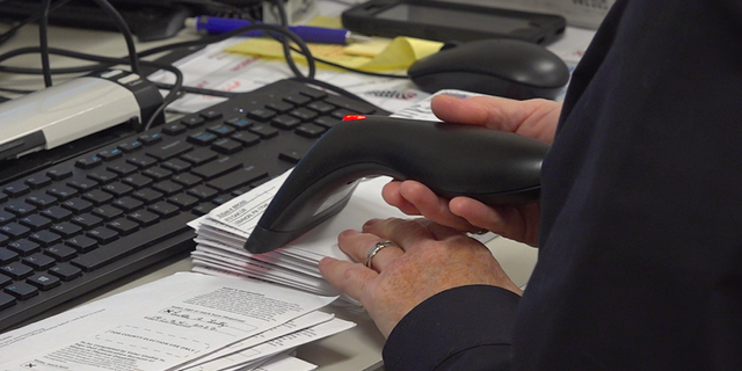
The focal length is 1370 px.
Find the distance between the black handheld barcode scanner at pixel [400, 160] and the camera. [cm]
The black handheld barcode scanner at pixel [400, 160] appears at a camera distance of 73.4 centimeters.
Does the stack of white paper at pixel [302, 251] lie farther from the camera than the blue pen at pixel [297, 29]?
No
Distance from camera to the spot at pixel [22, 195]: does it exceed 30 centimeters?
Yes
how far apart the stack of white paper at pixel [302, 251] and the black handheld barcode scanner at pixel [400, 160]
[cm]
The segment joining the stack of white paper at pixel [302, 251] and the black handheld barcode scanner at pixel [400, 160] has a length of 7.4 centimeters.
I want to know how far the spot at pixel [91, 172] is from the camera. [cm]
Measured from the camera, the spot at pixel [91, 172] is 82.0 centimeters away.
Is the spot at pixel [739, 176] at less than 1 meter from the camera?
Yes
